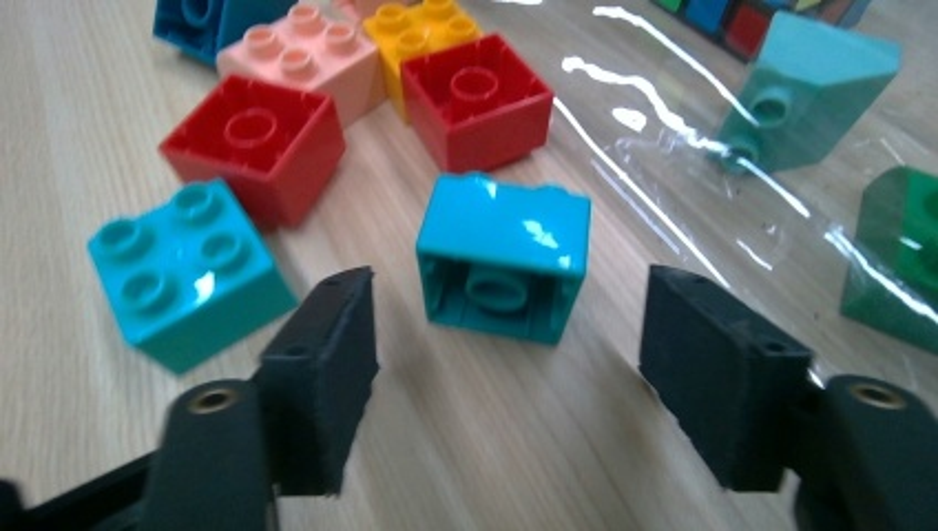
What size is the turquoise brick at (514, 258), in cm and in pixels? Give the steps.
True size ≈ 3.3 cm
Edge pixels: (416, 240), (584, 271)
Size in the image = √((584 − 416)² + (271 − 240)²) = 171 px
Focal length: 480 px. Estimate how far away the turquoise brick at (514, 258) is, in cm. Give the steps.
Depth = focal length × true size / size in the image = 480 × 3.3 / 171 = 9.3 cm
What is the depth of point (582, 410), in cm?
10.4
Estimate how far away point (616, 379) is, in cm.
10.8
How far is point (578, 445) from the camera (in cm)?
10.1
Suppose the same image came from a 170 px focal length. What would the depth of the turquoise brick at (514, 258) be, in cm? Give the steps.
Depth = focal length × true size / size in the image = 170 × 3.3 / 171 = 3.3 cm
